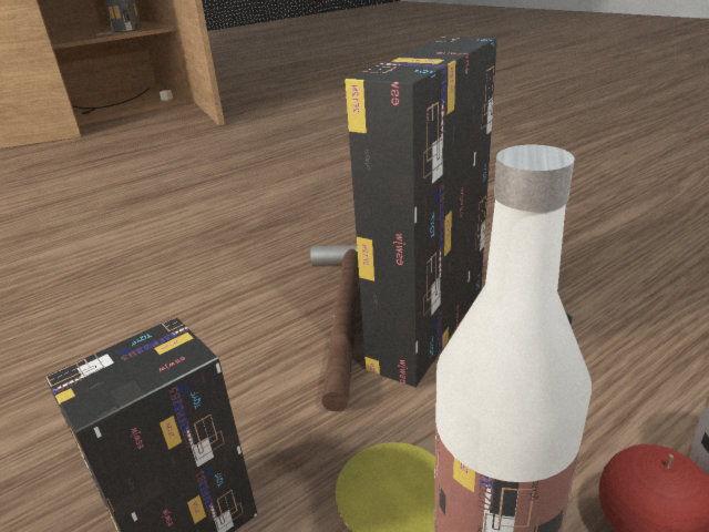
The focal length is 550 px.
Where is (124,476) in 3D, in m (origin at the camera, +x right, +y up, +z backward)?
(-0.139, -0.127, -0.334)

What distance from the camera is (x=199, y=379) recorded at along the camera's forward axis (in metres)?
0.34

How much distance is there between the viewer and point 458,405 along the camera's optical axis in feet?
0.86

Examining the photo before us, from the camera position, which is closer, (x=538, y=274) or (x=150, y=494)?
(x=538, y=274)

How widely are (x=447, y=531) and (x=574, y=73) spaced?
1570 mm

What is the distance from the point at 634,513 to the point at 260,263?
21.34 inches

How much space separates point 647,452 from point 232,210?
722 millimetres

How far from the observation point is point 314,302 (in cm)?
67.8

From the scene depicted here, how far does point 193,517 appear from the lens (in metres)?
0.38

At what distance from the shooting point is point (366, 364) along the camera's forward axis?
1.835 feet

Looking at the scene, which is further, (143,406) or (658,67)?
(658,67)

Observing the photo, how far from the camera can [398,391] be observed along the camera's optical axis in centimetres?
53.6

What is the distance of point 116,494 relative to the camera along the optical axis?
0.34 m

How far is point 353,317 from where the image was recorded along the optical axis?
61.3cm

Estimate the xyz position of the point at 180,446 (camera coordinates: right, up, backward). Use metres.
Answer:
(-0.112, -0.116, -0.354)

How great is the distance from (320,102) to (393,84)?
1155mm
